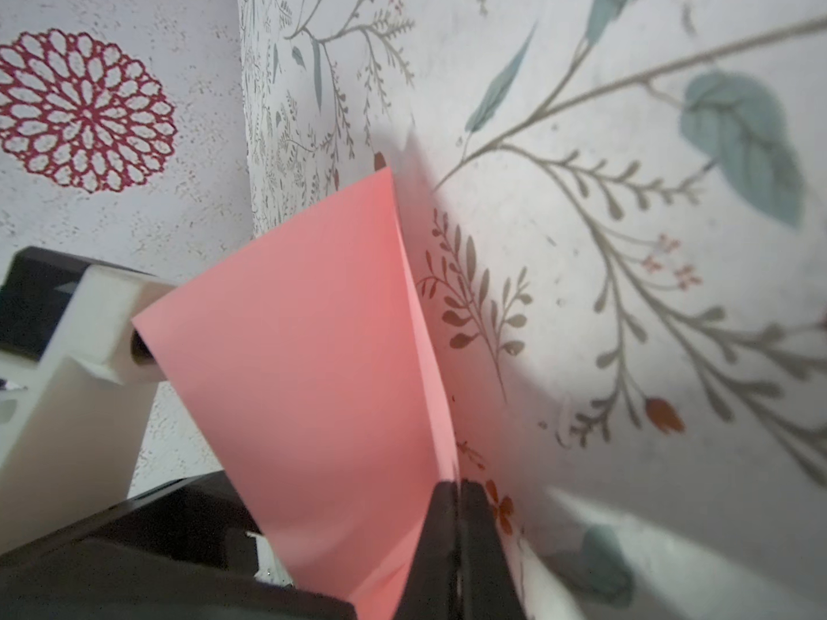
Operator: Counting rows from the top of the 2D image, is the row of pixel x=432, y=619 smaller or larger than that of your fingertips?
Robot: larger
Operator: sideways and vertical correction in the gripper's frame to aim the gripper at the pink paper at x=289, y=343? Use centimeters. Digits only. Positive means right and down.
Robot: (-4.8, -2.4)
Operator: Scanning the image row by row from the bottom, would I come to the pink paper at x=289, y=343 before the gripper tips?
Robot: no
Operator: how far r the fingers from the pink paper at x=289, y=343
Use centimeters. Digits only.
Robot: 6.1
